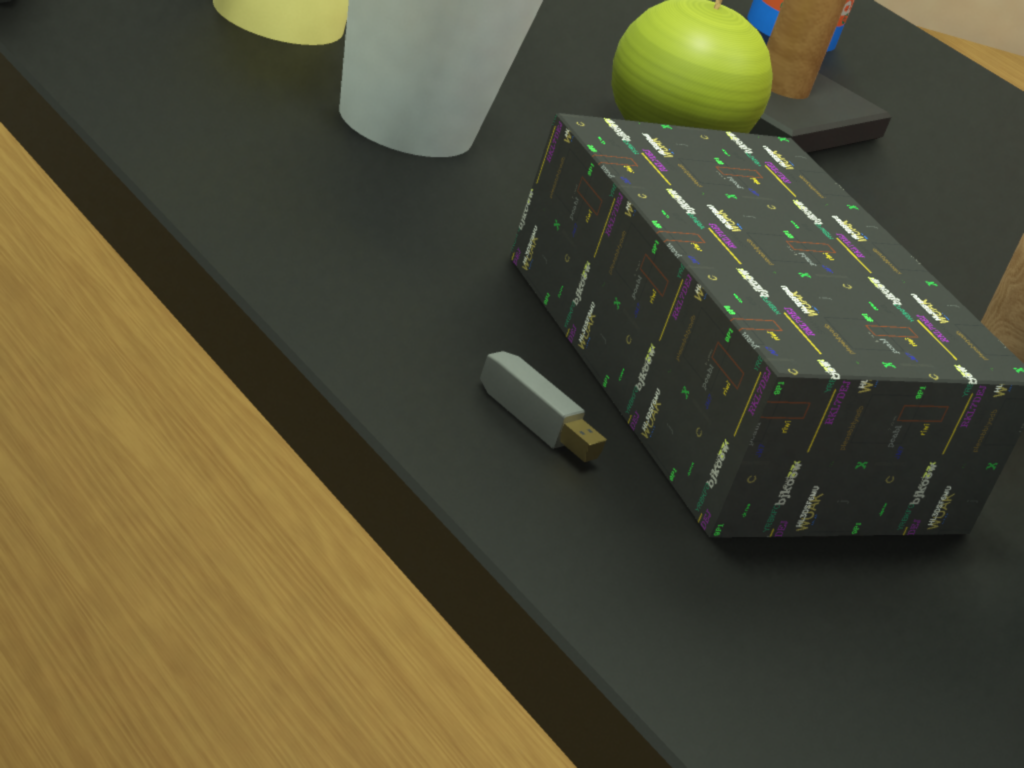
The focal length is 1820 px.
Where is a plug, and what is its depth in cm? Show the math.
Pixel: (540, 405)
Edges: (526, 425), (557, 388)
Apparent size = √((557 − 526)² + (425 − 388)²) = 48 px
Real size ≈ 1.5 cm
Distance = focal length × real size ÷ apparent size = 1820 × 1.5 ÷ 48 = 56.9 cm
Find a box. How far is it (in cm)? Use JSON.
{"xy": [766, 334], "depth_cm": 54.7}
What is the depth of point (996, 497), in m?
0.63
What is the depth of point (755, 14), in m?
1.01
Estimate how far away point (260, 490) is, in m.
1.83
